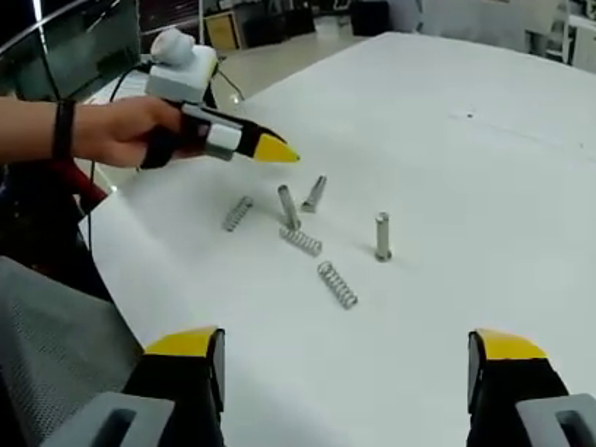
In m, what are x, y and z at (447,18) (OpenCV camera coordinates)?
(0.579, -0.824, 0.931)

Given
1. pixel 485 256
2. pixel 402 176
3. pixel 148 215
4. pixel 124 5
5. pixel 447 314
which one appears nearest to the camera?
pixel 447 314

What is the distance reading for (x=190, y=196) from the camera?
461mm

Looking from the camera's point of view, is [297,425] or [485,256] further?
[485,256]

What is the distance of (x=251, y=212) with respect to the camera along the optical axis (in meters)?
0.40

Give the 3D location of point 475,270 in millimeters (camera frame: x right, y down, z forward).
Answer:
(174, 50, 268)

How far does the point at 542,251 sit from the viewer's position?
256 mm

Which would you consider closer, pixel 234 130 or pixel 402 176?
pixel 234 130

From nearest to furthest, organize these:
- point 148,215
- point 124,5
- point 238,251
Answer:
1. point 238,251
2. point 148,215
3. point 124,5

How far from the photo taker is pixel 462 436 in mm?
170

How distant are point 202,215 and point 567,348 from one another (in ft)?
1.50

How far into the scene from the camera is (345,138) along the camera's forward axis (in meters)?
0.49

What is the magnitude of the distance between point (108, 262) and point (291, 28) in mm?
5235

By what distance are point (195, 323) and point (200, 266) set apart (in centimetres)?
7.6

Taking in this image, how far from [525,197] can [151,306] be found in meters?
0.48

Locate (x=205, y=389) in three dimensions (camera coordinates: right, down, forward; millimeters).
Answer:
(-27, 47, 76)

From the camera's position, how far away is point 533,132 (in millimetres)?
400

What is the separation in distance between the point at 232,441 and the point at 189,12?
2.129 ft

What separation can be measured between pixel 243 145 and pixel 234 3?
5651 mm

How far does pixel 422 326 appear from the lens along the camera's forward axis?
0.25 meters

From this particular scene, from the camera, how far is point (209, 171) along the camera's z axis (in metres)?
0.50

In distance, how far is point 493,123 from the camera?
0.44 metres

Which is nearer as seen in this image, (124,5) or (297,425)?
(297,425)
